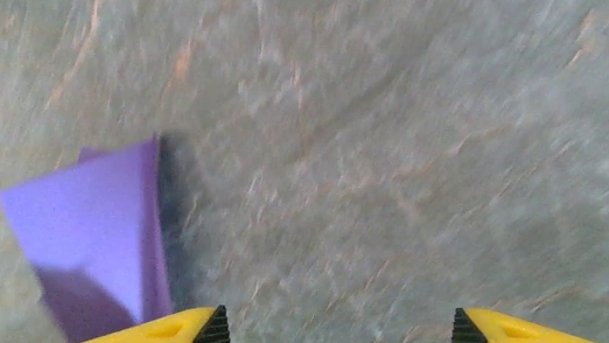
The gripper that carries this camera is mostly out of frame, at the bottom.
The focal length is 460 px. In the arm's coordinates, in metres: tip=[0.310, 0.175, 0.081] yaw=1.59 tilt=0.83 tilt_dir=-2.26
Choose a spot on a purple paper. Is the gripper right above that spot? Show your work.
Purple paper: at (99, 239)
Going straight down, the gripper lands at: (472, 278)
Offset right in the image: about -0.231 m
Offset up in the image: about -0.006 m (measured parallel to the ground, though from here the point appears above the landing spot)
Image right, in the arm's axes = (cos(yaw), sin(yaw)) = (cos(1.59), sin(1.59)) = (-0.019, 1.000)
Image up, in the arm's axes = (-sin(yaw), cos(yaw)) = (-1.000, -0.019)
Move = offset right * image right + offset up * image up = -0.231 * (-0.019, 1.000) + (-0.006) * (-1.000, -0.019) = (0.010, -0.231) m
Goal = tip + move = (0.310, 0.175) + (0.010, -0.231) = (0.320, -0.056) m
Length of the move = sqrt(0.010^2 + (-0.231)^2) = 0.231 m
Lined up (within 0.02 m)? 0.231 >= 0.02, so no
